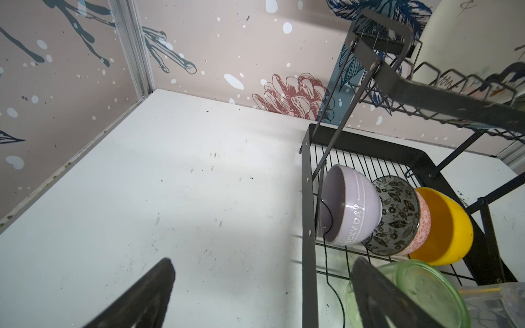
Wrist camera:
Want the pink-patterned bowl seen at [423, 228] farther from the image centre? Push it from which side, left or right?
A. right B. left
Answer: B
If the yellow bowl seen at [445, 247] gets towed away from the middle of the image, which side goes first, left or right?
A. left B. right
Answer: B
